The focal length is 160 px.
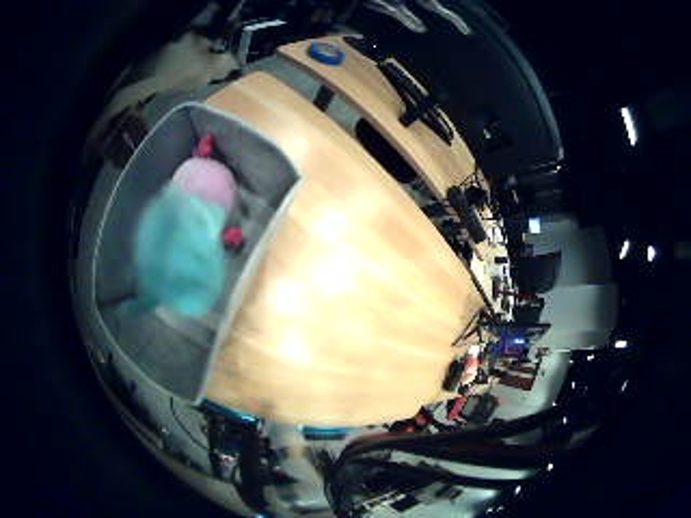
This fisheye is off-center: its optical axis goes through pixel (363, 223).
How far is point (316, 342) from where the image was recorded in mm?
313

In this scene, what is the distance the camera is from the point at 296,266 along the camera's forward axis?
1.029ft

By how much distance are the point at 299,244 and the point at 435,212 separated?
105.8cm

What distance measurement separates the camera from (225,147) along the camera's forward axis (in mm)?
181

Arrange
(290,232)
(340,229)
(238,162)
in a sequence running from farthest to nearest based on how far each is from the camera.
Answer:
(340,229)
(290,232)
(238,162)

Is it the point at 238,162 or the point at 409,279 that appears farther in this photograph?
the point at 409,279

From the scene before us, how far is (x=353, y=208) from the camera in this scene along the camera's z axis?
39.8 centimetres

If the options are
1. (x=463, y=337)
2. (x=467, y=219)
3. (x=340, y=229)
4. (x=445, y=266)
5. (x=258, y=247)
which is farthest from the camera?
(x=463, y=337)

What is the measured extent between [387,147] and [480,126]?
552 millimetres

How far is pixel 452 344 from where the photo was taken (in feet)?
2.20

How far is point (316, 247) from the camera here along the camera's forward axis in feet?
1.11

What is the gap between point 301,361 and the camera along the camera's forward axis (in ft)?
0.94

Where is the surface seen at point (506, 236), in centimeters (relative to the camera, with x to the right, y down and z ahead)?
(120.5, -1.1, 102.0)

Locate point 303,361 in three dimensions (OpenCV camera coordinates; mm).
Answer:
(-121, 273, 291)

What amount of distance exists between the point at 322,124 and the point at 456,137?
0.77 metres

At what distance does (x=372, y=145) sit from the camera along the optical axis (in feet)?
2.71

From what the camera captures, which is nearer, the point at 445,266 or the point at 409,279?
the point at 409,279

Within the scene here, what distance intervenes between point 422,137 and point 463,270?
2.014 feet

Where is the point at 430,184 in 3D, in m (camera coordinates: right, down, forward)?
(0.244, -0.178, 0.501)

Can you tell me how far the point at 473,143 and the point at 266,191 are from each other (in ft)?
2.22

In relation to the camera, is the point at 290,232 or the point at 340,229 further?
the point at 340,229

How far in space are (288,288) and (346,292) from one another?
132 mm

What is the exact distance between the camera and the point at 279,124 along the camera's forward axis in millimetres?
314
